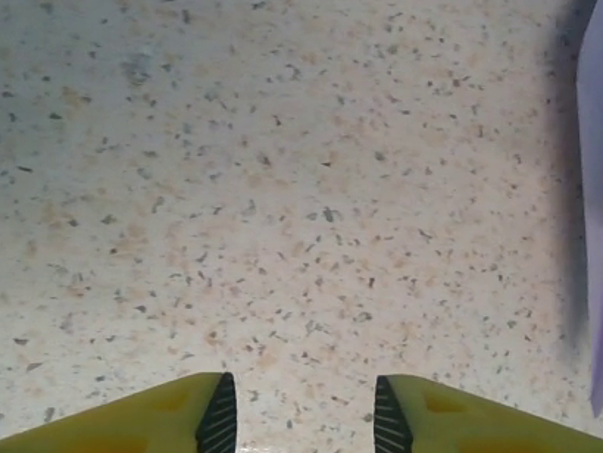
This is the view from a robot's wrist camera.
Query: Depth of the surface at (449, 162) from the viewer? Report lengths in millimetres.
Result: approx. 203 mm
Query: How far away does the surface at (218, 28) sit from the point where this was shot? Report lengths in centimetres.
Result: approx. 15.7 cm
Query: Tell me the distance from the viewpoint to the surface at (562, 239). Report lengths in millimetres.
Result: approx. 237 mm
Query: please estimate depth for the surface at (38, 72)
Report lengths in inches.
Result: approx. 5.5 in
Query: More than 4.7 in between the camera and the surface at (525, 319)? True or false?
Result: true
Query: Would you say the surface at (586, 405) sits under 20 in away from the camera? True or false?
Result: true
